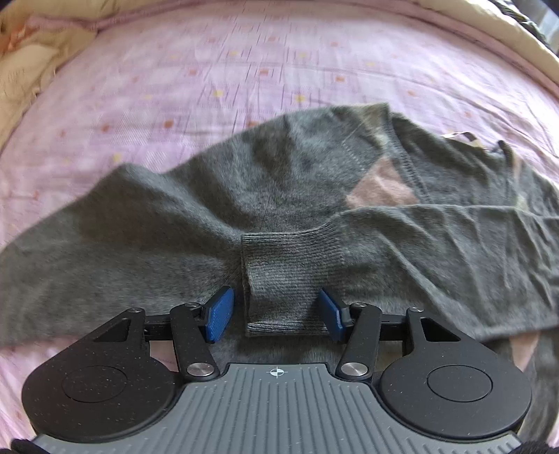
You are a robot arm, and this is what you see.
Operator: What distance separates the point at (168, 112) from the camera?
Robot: 24.3 cm
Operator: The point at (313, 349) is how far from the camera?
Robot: 13.7 cm
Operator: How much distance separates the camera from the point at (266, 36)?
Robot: 29.8 cm
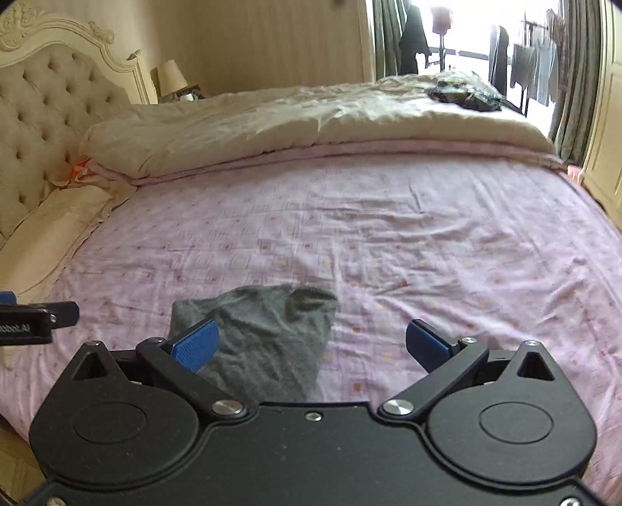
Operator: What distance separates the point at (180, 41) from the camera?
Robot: 168.7 cm
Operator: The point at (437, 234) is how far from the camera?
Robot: 50.6 cm
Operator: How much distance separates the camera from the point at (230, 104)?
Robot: 114.9 cm
